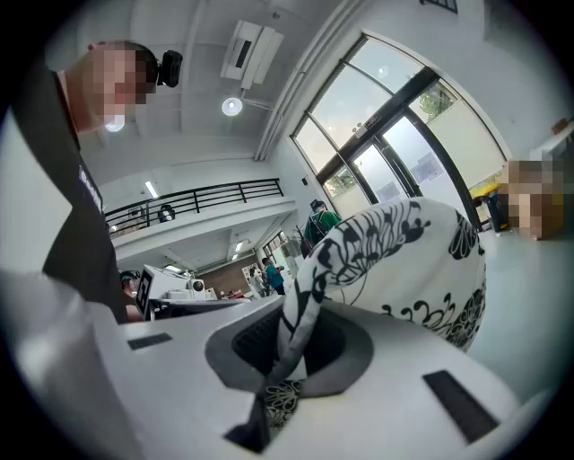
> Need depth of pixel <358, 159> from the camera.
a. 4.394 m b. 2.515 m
b
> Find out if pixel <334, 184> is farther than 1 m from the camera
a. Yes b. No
a
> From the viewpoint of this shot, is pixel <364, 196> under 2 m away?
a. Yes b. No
b
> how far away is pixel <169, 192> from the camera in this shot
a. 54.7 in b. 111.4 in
b
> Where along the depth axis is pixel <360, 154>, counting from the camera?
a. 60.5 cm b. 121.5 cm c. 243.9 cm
c
